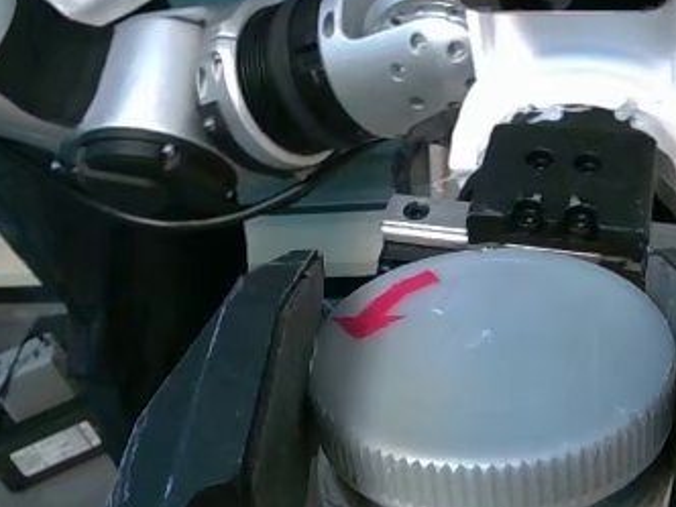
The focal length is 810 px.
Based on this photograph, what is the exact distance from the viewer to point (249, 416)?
8.8 cm

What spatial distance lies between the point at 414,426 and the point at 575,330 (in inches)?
1.12

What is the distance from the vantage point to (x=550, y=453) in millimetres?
96

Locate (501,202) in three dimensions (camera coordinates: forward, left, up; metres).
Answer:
(0.165, -0.035, 0.011)

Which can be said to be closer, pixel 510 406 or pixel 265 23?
pixel 510 406

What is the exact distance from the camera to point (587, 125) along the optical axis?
0.178 metres

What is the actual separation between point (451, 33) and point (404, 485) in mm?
187

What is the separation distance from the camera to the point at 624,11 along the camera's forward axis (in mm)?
166

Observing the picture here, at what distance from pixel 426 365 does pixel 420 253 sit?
0.060 m

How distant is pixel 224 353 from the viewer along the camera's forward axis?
99 millimetres

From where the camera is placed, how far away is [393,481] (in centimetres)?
10.1

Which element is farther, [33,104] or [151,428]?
[33,104]

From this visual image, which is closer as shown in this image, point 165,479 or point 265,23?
point 165,479

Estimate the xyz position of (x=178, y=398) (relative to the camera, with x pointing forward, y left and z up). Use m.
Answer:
(0.093, 0.018, -0.016)

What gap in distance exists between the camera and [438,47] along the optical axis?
0.850 feet

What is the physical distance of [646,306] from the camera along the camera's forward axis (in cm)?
11.5

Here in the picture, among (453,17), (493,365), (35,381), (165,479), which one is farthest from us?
(35,381)

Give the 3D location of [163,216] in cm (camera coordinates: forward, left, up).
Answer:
(35.5, 7.4, 1.6)

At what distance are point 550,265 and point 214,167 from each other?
23.3cm

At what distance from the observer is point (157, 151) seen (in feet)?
1.061

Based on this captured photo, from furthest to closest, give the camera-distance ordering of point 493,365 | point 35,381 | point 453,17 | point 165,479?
1. point 35,381
2. point 453,17
3. point 493,365
4. point 165,479

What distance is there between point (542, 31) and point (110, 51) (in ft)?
0.685

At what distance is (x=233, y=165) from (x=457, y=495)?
261 millimetres
